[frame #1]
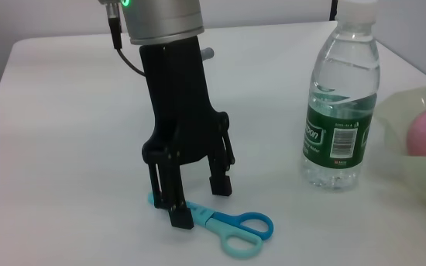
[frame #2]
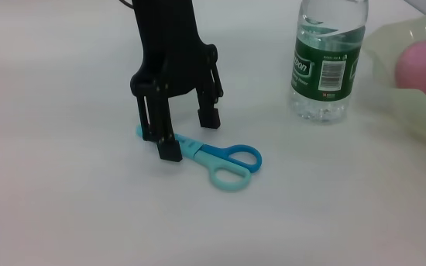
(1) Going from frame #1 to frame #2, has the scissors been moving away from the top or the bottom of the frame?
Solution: the bottom
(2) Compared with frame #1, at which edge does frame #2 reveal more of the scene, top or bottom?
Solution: bottom
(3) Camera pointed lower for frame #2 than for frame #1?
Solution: yes
